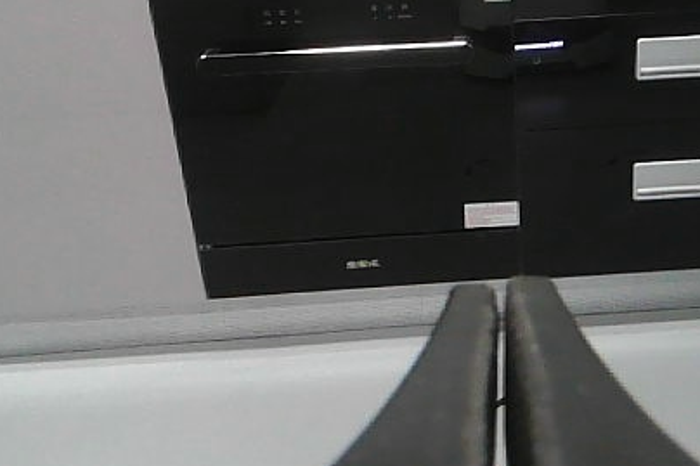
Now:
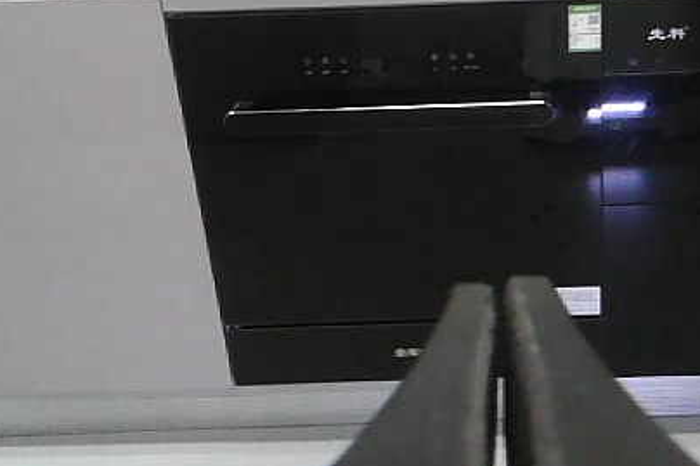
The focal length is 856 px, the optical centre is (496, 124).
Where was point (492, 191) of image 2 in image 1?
[425, 121]
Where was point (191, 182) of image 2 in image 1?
[169, 119]
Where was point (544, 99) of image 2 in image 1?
[466, 41]
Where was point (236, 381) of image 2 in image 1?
[209, 295]
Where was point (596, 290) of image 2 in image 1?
[515, 204]
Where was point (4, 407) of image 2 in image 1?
[1, 327]
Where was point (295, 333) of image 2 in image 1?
[260, 250]
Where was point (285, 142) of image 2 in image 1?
[249, 83]
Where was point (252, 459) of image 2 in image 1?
[224, 362]
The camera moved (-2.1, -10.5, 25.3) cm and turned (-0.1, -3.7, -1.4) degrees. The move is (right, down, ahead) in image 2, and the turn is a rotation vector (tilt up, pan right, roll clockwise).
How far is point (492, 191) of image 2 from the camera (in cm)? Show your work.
Same point in image 1: (425, 121)
Lens distortion: small
With the camera's turn undone = (425, 121) rotated by (0.1, 3.7, 1.4) degrees = (481, 118)
Shift in y = 118 - 191 = -73 px
Pixels from centre = 118 - 124 = -6 px
Depth = (focal length * move down - pixels from centre * move ahead) / shift = (856 * (-10.5) - (-6) * 25.3) / (-73) = (-8988 - (-151.8)) / (-73) = -8836.2 / (-73) = 121.0 cm
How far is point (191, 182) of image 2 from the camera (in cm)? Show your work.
Same point in image 1: (169, 119)
Lens distortion: small
With the camera's turn undone = (169, 119) rotated by (0.1, 3.7, 1.4) degrees = (231, 110)
Shift in y = 110 - 182 = -72 px
Pixels from centre = 110 - 124 = -14 px
Depth = (focal length * move down - pixels from centre * move ahead) / shift = (856 * (-10.5) - (-14) * 25.3) / (-72) = (-8988 - (-354.2)) / (-72) = -8633.8 / (-72) = 119.9 cm
